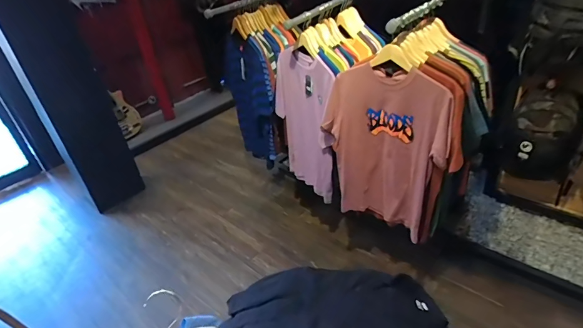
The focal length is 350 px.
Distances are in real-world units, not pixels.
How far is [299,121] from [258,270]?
863mm

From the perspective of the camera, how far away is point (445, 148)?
3.977ft

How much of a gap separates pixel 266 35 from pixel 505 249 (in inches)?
65.78

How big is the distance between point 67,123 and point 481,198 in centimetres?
256.6

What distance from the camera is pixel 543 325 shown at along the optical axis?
1.478m

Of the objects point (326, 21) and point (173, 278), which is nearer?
point (326, 21)

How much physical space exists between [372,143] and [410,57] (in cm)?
37.4

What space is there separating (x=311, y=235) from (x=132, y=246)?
111.5 cm

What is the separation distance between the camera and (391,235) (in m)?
1.897

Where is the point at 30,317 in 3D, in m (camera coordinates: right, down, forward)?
(-1.355, 0.799, 1.818)

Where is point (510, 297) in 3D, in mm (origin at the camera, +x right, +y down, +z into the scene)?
(1016, 618, 1625)

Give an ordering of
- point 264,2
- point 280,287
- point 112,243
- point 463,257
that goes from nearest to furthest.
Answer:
point 280,287
point 463,257
point 264,2
point 112,243

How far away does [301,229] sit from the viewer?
7.255 feet

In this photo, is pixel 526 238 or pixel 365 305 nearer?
pixel 365 305

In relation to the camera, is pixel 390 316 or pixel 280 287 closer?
pixel 390 316

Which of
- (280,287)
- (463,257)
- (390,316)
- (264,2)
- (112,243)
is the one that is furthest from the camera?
(112,243)

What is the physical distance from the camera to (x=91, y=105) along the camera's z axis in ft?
7.372

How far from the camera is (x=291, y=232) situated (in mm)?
2191

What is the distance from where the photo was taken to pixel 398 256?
74.36 inches

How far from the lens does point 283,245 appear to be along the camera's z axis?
2.115m

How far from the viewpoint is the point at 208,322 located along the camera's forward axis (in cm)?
146.9

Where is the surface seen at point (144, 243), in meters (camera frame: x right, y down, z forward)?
(-0.918, 0.495, 2.188)

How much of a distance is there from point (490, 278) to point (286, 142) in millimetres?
1308
